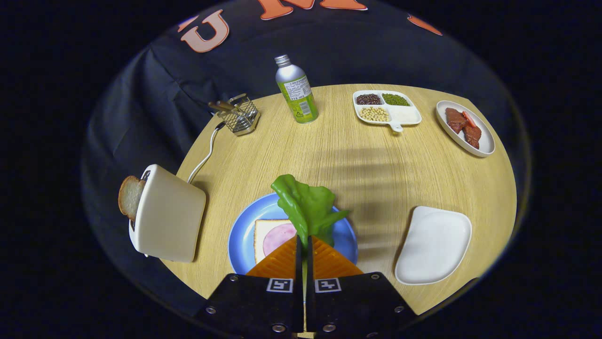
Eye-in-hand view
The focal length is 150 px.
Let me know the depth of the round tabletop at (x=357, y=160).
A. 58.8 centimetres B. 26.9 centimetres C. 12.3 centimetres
B. 26.9 centimetres
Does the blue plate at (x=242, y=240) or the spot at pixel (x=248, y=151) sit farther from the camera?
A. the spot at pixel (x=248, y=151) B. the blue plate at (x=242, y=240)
A. the spot at pixel (x=248, y=151)
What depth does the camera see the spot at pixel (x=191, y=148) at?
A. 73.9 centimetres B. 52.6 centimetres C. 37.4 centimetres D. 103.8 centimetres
B. 52.6 centimetres
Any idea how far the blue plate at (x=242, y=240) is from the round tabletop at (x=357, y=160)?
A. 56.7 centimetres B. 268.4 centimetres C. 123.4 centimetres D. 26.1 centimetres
D. 26.1 centimetres
